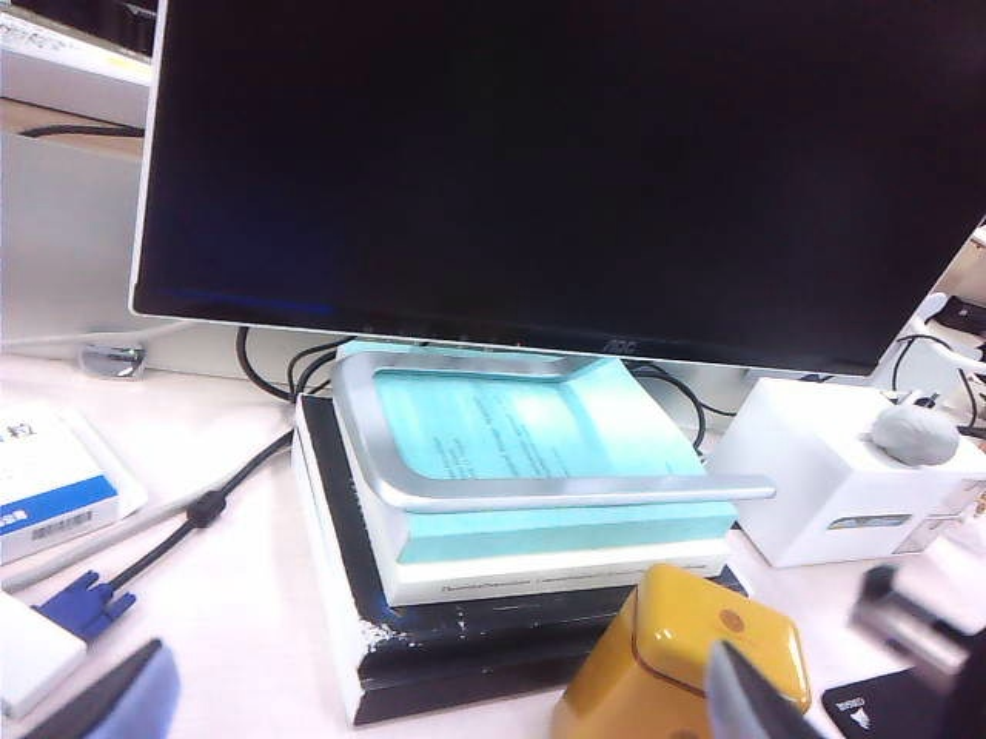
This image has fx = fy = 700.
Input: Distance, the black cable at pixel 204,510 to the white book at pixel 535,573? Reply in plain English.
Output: Close to 21.2 cm.
